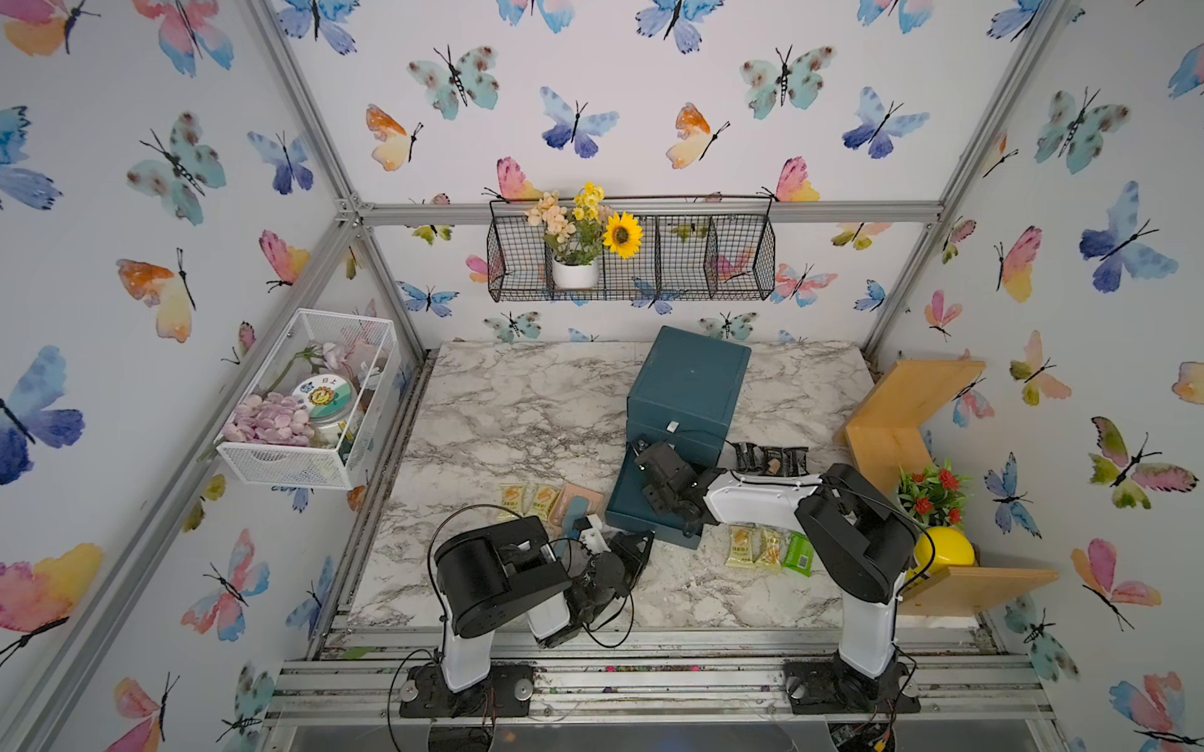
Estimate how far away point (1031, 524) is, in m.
0.772
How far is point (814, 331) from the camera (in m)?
1.214
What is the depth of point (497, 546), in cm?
51.7
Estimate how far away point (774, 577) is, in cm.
87.0
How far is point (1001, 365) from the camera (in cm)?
81.4
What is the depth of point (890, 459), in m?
0.948
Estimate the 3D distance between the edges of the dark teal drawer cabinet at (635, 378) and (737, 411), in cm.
19.3
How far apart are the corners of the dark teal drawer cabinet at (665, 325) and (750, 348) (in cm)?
17.3
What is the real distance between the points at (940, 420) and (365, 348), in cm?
110.4
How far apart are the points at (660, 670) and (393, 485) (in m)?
0.649
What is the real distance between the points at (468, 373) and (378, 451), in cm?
27.5
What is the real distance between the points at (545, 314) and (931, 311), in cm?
88.1
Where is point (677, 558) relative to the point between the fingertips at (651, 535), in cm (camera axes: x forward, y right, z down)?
0.6, 4.9, 4.5
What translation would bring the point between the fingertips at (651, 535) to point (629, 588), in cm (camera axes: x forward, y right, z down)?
-6.6, -4.2, 7.4
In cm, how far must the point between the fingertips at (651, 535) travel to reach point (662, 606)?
12.3
